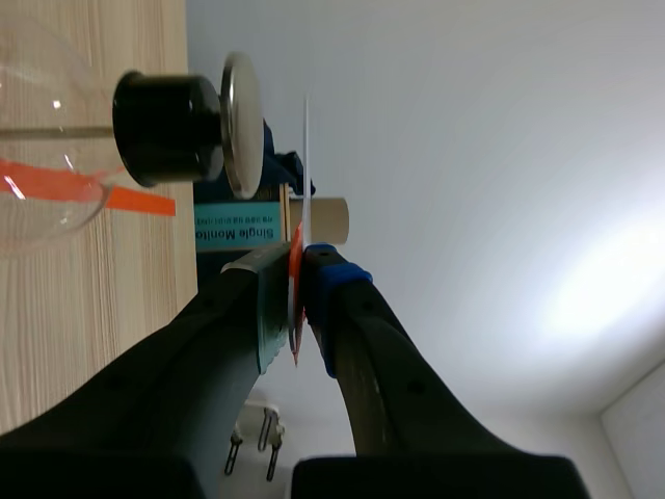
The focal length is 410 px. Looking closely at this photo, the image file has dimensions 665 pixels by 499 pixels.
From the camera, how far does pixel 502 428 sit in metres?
2.52

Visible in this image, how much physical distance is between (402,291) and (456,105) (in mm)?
773

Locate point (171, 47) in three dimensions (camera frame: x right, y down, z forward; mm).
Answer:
(-194, -233, 468)

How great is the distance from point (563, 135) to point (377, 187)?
1.748 feet

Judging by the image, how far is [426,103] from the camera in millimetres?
1041

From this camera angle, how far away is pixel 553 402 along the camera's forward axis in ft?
7.76

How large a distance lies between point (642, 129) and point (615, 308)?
2.884 feet

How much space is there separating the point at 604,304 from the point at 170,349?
6.397 feet

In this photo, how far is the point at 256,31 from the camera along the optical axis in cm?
90.9

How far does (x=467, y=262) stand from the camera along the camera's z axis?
4.829 ft

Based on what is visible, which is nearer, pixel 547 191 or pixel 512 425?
pixel 547 191

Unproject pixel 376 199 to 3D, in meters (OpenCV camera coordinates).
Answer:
(0.116, -0.148, 1.254)

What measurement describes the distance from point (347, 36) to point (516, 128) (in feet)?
1.70

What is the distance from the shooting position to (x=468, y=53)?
958 millimetres

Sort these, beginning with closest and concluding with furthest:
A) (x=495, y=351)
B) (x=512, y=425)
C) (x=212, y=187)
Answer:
(x=212, y=187) < (x=495, y=351) < (x=512, y=425)

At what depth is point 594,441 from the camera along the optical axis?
2429mm

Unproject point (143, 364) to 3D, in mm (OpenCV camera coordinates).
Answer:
(-33, 20, 67)

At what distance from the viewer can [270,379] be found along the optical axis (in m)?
2.14

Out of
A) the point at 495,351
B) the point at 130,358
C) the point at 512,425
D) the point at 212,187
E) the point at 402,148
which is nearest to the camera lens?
the point at 130,358

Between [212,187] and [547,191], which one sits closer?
[212,187]

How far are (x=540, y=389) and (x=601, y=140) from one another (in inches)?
63.22

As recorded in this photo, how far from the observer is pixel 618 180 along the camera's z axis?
121.4cm

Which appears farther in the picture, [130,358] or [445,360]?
[445,360]
